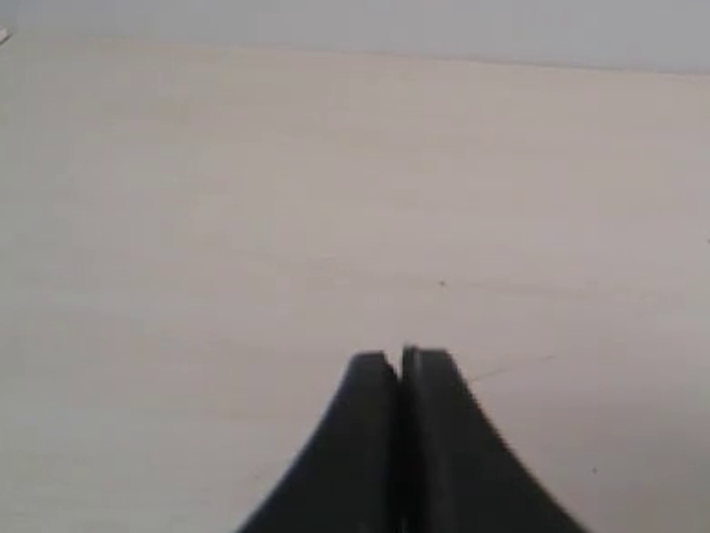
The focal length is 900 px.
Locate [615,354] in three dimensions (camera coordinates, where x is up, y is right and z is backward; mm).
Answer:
(-39, 118, -410)

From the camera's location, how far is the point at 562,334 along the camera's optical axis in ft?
1.38

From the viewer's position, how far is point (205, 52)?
679 mm

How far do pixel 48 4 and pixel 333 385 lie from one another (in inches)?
17.30

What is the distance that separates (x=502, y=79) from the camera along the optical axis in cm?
64.5

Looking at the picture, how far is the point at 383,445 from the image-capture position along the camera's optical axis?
0.09 m

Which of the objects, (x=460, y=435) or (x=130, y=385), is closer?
(x=460, y=435)

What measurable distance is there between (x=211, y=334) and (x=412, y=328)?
93 millimetres

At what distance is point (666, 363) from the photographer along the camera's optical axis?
0.41 m

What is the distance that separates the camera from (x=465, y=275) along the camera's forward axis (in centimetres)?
45.6

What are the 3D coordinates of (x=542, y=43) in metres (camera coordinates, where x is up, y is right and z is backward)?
(0.167, 0.140, -0.657)

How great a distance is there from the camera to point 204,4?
0.67 m

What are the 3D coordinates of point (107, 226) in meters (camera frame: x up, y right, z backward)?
(0.022, -0.133, -0.491)

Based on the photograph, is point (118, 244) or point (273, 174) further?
point (273, 174)

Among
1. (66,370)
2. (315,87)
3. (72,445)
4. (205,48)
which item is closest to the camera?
(72,445)

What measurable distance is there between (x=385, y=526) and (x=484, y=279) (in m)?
0.38

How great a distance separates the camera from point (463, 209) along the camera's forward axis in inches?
19.87

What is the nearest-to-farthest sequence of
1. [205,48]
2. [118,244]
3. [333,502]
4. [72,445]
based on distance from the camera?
[333,502]
[72,445]
[118,244]
[205,48]

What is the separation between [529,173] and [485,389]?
0.616 feet

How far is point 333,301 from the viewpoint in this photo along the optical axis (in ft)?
1.45

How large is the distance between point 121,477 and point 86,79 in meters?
0.36

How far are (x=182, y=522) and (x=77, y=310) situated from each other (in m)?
0.14

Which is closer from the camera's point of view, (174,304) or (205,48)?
(174,304)
